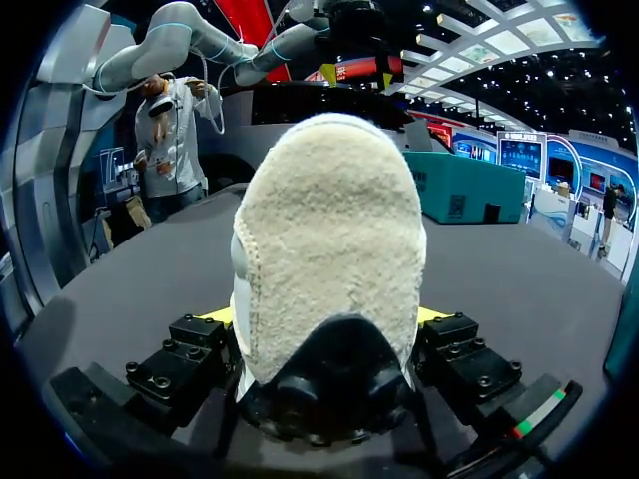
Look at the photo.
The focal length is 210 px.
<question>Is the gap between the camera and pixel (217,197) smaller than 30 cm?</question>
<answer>no</answer>
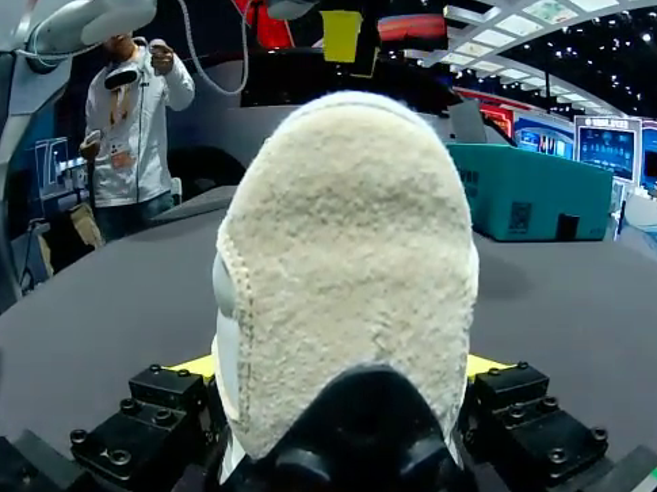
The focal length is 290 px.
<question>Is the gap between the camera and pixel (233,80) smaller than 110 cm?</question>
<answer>no</answer>
